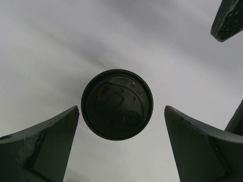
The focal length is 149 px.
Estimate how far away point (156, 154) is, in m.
0.285
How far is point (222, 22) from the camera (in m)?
0.091
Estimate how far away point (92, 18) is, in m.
0.258
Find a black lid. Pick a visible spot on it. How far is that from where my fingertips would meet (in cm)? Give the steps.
Where the fingertips would meet: at (120, 109), depth ≈ 14.9 cm
Black lid: at (117, 104), depth ≈ 16.8 cm
Ahead = object depth - fingertip depth = 16.8 - 14.9 = 1.9 cm
Right of the fingertips ≈ -0.5 cm
Down from the fingertips ≈ -0.4 cm
Total distance = sqrt(ahead^2 + right^2 + down^2) = sqrt(1.9^2 + (-0.5)^2 + (-0.4)^2) = 2.0 cm
